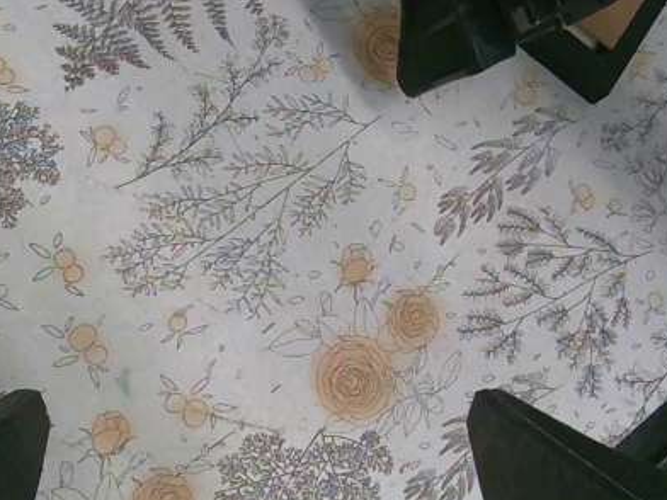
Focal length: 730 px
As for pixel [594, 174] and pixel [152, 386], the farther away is pixel [594, 174].
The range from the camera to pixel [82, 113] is 0.337 m.
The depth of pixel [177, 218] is 0.340 m.
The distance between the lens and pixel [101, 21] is 0.349 m.
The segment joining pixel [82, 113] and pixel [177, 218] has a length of 0.066 m.
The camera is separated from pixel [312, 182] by 0.362 m.
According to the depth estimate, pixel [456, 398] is 0.360 m from the camera.
